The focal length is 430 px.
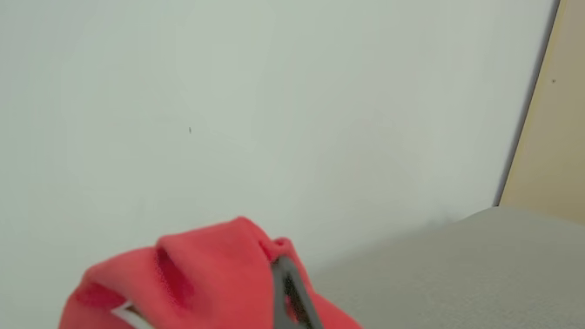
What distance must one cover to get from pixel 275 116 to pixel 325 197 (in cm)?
23.1

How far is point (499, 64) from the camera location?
1.364m

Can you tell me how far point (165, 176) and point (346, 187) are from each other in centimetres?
44.6

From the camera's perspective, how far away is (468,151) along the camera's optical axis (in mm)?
1353

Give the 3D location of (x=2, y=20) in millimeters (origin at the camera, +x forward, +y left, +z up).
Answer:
(435, 301, 151)

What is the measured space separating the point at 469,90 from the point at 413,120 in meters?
0.284

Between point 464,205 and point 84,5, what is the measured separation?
4.216ft

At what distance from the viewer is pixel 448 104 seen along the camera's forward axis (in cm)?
118.1

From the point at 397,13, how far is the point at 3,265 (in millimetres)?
837

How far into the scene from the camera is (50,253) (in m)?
0.504

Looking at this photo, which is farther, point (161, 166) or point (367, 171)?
point (367, 171)

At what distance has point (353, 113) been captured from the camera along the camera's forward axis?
904mm

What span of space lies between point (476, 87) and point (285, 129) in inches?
29.39

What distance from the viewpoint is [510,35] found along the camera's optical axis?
1.371 meters

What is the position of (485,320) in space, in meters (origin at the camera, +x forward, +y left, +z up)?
(0.671, -0.309, -0.249)

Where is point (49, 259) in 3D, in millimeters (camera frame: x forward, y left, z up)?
(505, 313, -120)

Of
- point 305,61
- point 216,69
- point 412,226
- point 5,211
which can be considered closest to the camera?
point 5,211

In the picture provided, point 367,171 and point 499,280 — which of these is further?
point 367,171

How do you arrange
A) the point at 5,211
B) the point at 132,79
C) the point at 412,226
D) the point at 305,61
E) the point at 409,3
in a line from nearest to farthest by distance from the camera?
the point at 5,211 < the point at 132,79 < the point at 305,61 < the point at 409,3 < the point at 412,226

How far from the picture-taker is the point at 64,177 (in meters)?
0.506

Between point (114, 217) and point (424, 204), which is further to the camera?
point (424, 204)

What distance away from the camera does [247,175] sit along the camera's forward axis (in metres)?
0.730

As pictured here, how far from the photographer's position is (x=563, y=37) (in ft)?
4.384
